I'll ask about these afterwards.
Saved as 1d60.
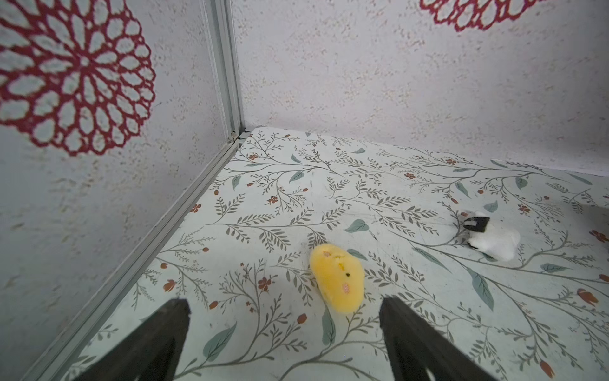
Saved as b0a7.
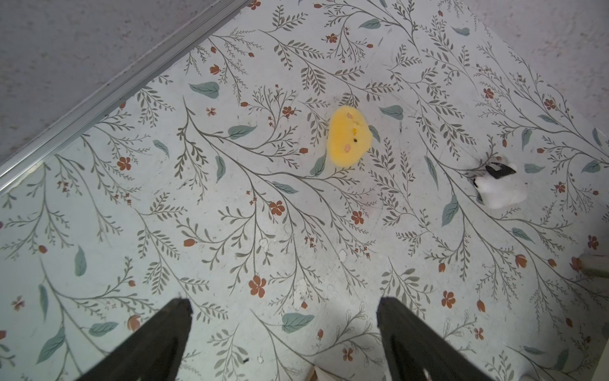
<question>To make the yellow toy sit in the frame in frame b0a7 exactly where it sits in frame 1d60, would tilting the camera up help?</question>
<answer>yes</answer>
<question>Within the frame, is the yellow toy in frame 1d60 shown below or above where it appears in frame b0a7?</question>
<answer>below</answer>
